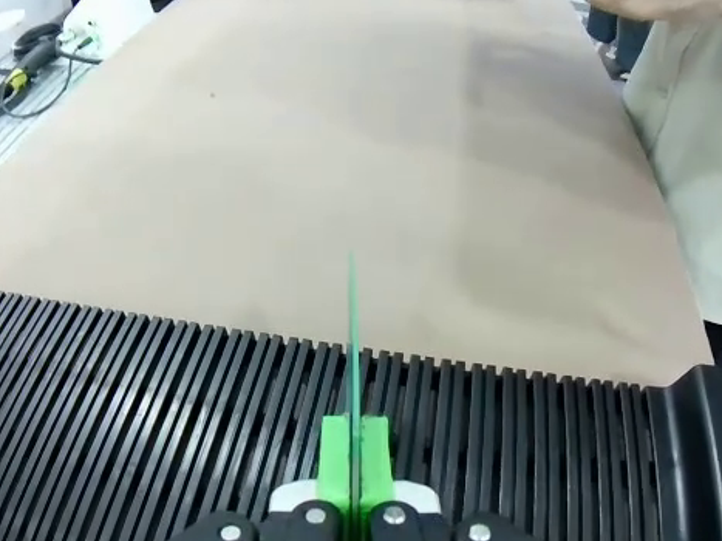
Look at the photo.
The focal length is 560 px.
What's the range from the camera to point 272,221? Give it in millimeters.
382 mm
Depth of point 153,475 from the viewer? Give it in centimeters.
23.1 cm
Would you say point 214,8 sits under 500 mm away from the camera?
no
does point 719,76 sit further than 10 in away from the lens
yes
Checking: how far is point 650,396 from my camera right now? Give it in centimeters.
25.8 cm
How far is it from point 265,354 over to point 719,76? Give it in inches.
15.8 in
